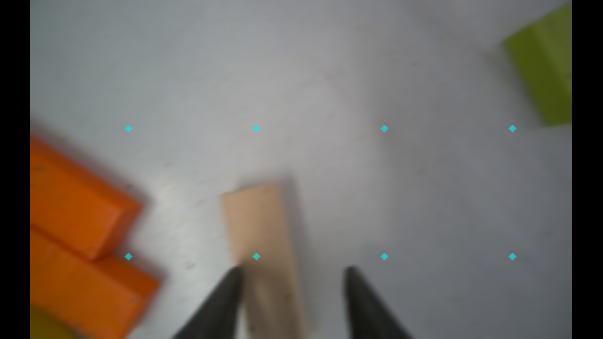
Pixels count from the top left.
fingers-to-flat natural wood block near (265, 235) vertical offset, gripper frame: 1.5 centimetres up
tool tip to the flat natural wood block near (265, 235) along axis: 1.2 centimetres
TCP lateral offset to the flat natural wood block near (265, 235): 1.6 centimetres left
